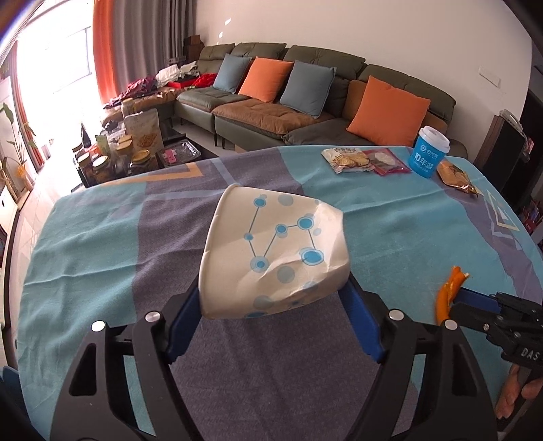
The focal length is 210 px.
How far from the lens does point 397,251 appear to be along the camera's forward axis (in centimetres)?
17.1

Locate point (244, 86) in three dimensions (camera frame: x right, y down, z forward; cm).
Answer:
(-25.9, -117.0, 156.3)

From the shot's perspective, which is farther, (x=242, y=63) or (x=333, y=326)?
(x=242, y=63)

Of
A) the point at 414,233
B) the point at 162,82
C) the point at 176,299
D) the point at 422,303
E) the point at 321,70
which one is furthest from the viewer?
the point at 162,82

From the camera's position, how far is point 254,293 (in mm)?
88

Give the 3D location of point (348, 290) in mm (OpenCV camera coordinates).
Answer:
(36, 35, 95)

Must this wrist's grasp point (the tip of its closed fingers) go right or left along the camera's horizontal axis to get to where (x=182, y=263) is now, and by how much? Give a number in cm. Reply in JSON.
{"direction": "left", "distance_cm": 6.9}

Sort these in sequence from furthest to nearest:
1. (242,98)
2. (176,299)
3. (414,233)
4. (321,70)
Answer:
1. (242,98)
2. (321,70)
3. (414,233)
4. (176,299)

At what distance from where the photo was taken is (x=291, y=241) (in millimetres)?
102

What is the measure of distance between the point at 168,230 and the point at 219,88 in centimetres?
210.7

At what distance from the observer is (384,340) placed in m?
0.064

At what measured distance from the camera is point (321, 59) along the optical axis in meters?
1.240

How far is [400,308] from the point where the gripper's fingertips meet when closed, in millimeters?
107

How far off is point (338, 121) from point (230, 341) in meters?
1.435

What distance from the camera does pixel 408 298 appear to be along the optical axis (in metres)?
0.138

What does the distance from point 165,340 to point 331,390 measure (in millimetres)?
102

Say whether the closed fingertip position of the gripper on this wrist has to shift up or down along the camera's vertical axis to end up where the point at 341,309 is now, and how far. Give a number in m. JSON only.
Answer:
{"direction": "down", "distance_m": 0.029}

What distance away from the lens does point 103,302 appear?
4.26 inches

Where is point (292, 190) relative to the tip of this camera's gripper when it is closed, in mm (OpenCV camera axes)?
(19, -64, 82)

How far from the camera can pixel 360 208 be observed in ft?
0.674

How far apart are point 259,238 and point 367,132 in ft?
4.160

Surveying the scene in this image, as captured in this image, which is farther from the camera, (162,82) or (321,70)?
(162,82)

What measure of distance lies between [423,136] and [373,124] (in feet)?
3.220

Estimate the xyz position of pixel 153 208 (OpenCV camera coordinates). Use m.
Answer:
(-0.117, -0.010, 0.179)

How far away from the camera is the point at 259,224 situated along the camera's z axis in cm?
10.9

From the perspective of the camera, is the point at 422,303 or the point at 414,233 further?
the point at 414,233

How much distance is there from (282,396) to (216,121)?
165.7 cm
